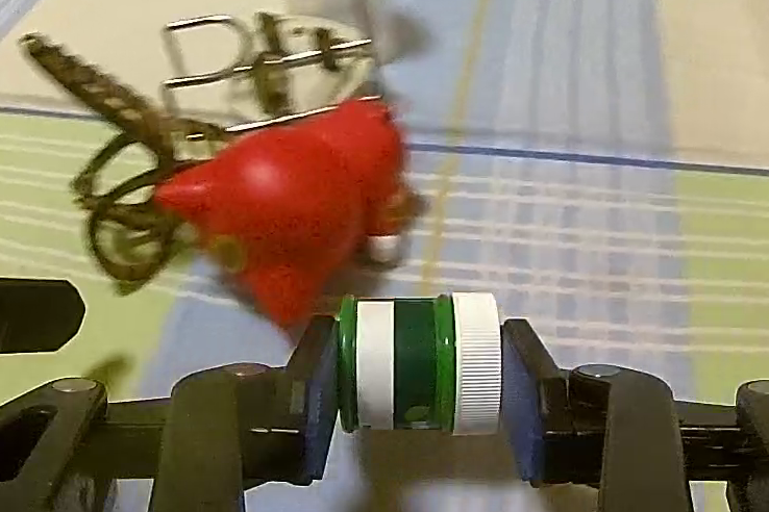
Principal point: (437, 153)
### Estimate the camera-relative 3D coordinates of the red toy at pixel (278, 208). Units: centimeters. Axes: x right, y down, z forward.
(-3.6, 1.5, 19.7)

